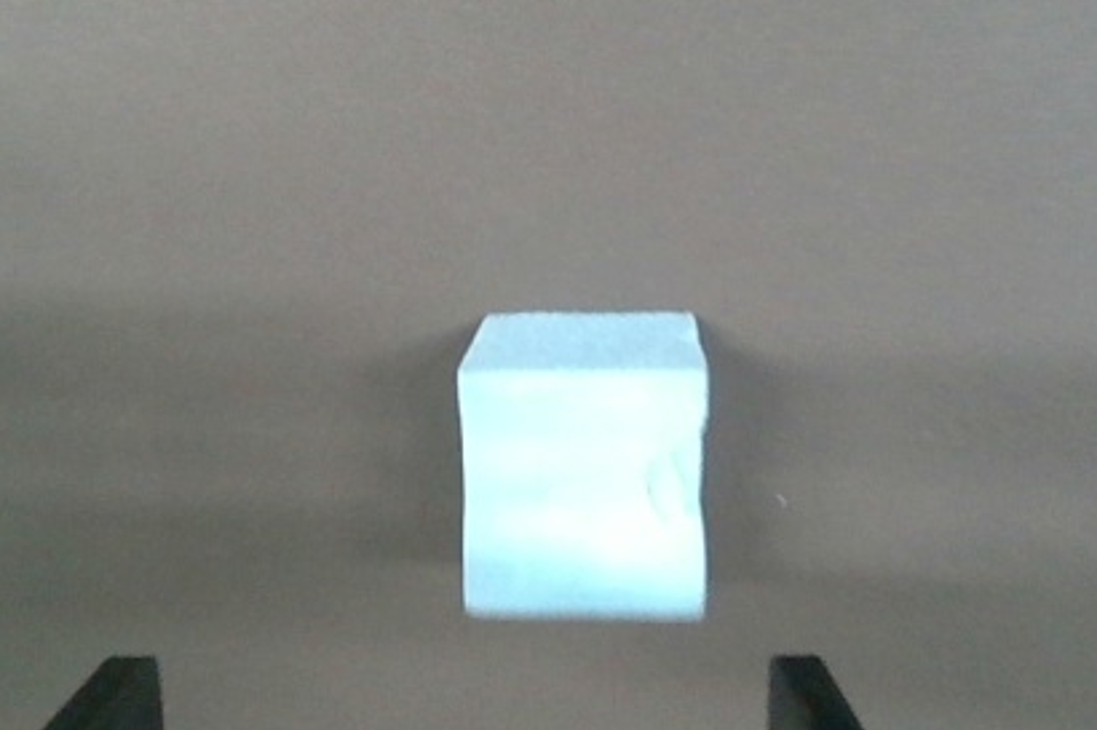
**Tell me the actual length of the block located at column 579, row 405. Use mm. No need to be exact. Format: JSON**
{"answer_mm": 78}

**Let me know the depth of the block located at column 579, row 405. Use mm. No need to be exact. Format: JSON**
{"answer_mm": 239}

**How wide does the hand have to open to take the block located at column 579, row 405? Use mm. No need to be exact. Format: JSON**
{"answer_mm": 56}

